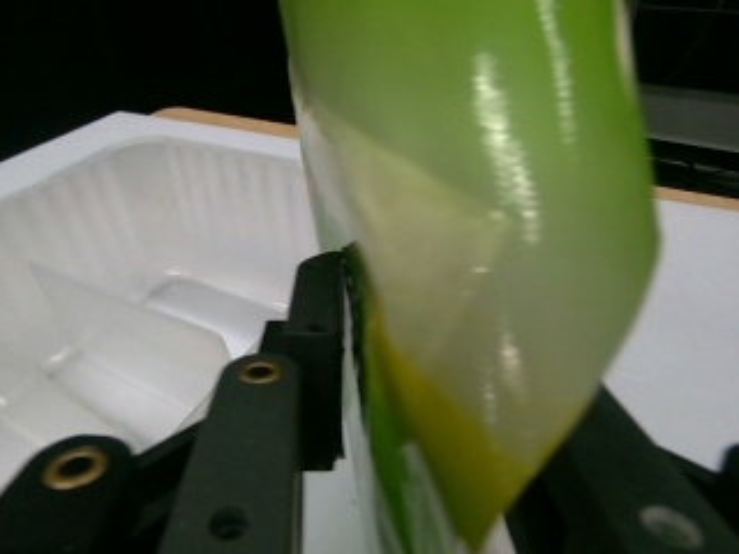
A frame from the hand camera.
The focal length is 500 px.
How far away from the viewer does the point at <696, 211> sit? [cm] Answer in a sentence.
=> Along the camera's viewing axis, the point at <696, 211> is 37.7 cm out.
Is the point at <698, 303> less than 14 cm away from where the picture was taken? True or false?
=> false
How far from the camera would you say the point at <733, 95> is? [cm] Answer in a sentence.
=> From where the picture was taken, the point at <733, 95> is about 138.0 cm away.
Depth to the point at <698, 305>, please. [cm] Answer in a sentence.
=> The distance from the camera to the point at <698, 305> is 29.6 cm.
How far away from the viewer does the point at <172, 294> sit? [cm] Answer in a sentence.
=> In camera coordinates, the point at <172, 294> has a depth of 31.0 cm.
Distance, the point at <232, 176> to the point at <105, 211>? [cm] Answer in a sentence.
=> The distance from the point at <232, 176> to the point at <105, 211> is 7.5 cm.
